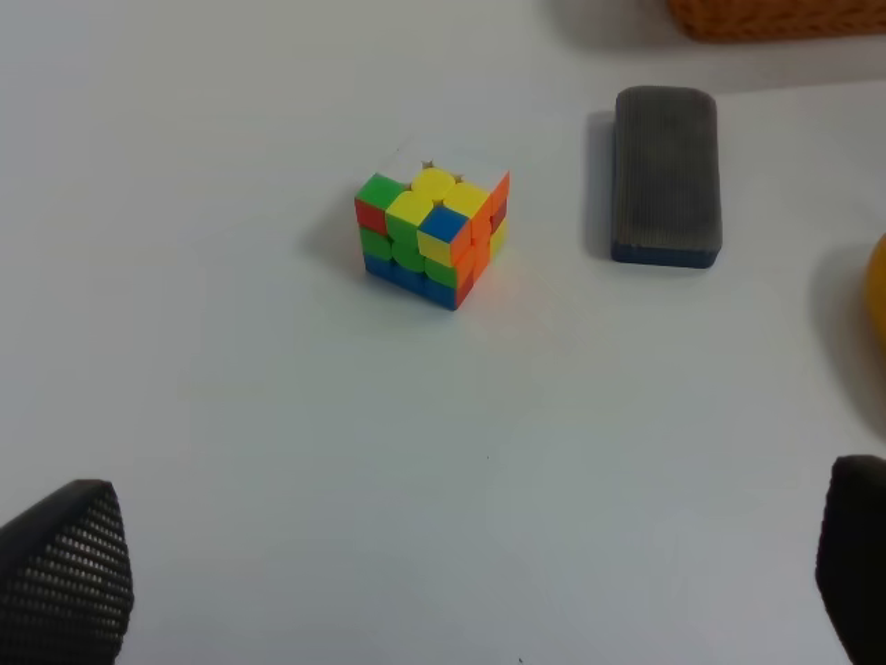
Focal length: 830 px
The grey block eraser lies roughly three hundred three millimetres from the fingertips.
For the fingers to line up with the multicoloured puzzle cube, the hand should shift seven millimetres left.
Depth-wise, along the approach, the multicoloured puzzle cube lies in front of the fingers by two hundred eighteen millimetres.
